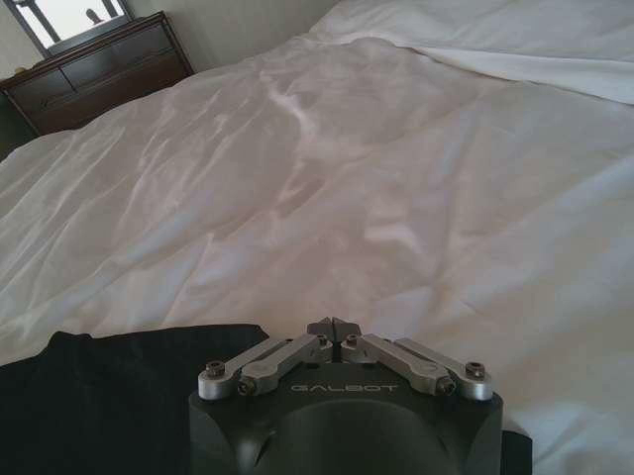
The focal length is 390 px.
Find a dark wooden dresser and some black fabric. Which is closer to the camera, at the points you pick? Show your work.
Dark wooden dresser: pixel (135, 59), depth ≈ 249.9 cm
Black fabric: pixel (93, 405), depth ≈ 25.5 cm
Compare the depths: 25.5 < 249.9
Closer to the camera: black fabric
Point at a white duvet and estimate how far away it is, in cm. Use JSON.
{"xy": [353, 177], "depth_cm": 37.6}
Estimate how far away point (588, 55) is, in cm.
34.8
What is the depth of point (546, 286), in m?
0.218
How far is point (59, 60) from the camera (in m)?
2.406
